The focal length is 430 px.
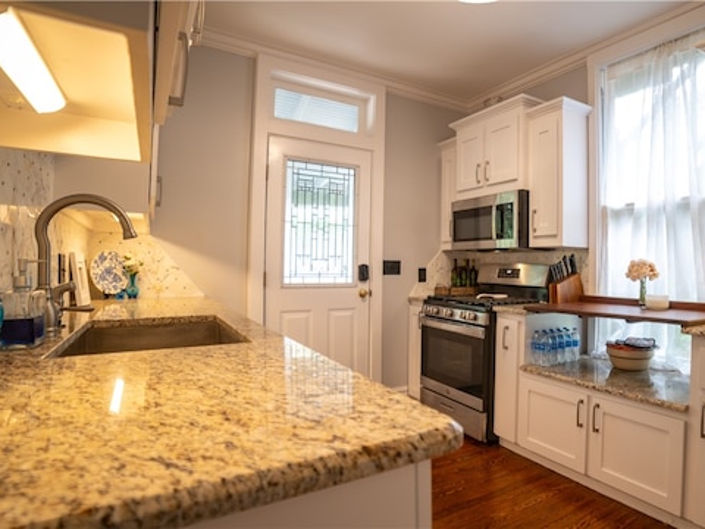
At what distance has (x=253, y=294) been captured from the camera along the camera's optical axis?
3.11 meters

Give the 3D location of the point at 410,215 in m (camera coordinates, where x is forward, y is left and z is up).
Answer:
(3.71, -0.52, 0.43)

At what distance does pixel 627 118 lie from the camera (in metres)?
2.59

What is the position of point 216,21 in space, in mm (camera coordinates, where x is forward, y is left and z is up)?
(2852, 850, 1548)

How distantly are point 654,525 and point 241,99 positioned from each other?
340 centimetres

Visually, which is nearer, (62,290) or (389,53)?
(62,290)

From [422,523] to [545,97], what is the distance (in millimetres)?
3365

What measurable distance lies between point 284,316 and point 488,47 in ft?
7.84

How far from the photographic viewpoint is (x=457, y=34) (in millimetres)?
2779

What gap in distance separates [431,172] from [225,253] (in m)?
1.89

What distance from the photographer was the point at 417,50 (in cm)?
303

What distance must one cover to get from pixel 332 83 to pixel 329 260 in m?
1.36

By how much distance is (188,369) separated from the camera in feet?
2.81

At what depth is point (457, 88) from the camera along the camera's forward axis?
365cm

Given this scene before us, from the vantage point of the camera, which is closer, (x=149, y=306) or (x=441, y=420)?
(x=441, y=420)

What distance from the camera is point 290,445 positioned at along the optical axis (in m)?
0.49

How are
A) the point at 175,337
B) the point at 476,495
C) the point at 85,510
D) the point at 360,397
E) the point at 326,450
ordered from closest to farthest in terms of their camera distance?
the point at 85,510 → the point at 326,450 → the point at 360,397 → the point at 175,337 → the point at 476,495

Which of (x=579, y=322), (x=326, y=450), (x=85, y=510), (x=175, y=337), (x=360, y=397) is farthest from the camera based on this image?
(x=579, y=322)

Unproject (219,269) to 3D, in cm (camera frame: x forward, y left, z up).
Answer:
(305, 89, -4)

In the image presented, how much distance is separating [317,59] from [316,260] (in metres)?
1.49

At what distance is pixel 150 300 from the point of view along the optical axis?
2.62m

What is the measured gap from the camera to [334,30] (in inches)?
112

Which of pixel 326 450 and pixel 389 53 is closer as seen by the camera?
pixel 326 450
